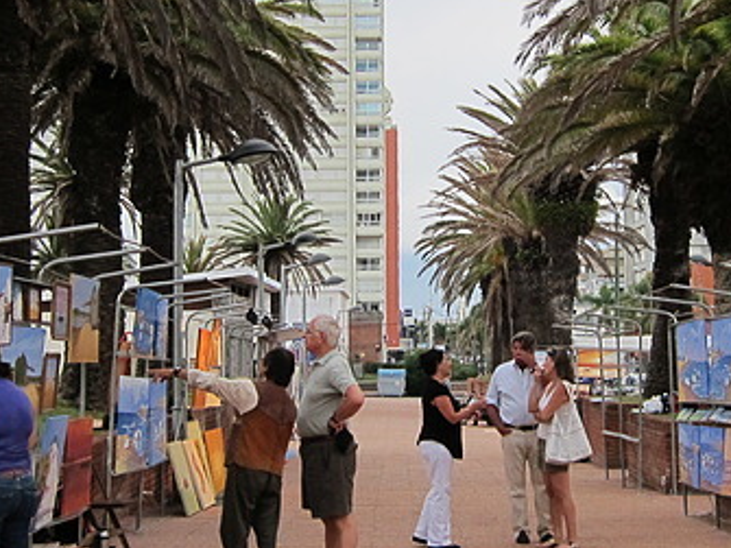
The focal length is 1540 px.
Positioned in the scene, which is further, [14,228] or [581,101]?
[581,101]

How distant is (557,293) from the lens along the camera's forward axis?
3509cm

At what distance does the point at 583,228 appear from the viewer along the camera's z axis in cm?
3412

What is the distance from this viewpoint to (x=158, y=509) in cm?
1730

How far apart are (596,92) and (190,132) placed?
7570 millimetres

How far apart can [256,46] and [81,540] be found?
1257 centimetres

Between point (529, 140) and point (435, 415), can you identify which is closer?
point (435, 415)

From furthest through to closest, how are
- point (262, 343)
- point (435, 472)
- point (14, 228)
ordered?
point (262, 343) > point (14, 228) > point (435, 472)

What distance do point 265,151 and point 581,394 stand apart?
30.0ft

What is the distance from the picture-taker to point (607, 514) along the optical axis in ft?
56.3

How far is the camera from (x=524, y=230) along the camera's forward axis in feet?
134

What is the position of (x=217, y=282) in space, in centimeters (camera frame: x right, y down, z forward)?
(-260, 15, 2726)

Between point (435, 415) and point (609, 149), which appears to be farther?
point (609, 149)

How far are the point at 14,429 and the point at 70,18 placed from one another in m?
11.1

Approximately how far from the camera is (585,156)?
24527 millimetres

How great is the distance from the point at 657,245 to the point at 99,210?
10.3 metres

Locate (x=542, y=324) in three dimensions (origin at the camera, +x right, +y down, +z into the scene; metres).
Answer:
(4.50, 1.28, 38.95)

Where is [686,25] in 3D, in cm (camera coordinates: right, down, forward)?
(399, -309, 1879)

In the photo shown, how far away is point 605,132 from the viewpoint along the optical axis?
23578 mm

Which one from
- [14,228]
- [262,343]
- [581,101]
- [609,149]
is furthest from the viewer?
[262,343]

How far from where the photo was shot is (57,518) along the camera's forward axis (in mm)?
11557

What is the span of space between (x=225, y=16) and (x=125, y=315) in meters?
4.16

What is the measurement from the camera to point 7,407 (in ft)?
27.6
